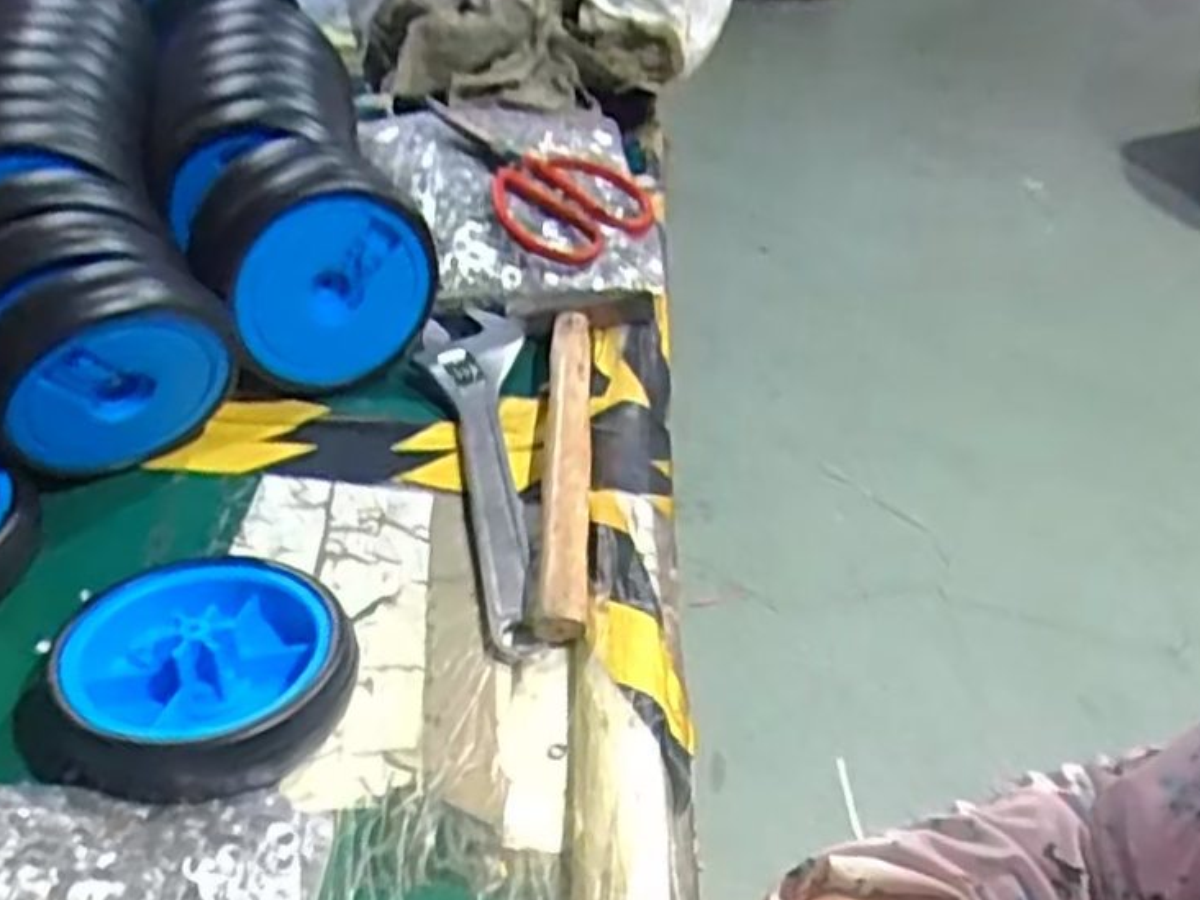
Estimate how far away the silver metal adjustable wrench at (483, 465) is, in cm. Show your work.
Edges: (488, 313), (501, 661)
Physical size parallel to the image plane ≈ 20.1 cm
Size in pixels = √((501 - 488)² + (661 - 313)²) = 348 px
Focal length ≈ 1110 px
Depth = focal length × physical size / size in pixels = 1110 × 20.1 / 348 = 64.1 cm
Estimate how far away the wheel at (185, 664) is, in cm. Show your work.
Edges: (27, 679), (355, 679)
Physical size parallel to the image plane ≈ 14.9 cm
Size in pixels = 355 - 27 = 328 px
Depth = focal length × physical size / size in pixels = 1110 × 14.9 / 328 = 50.4 cm
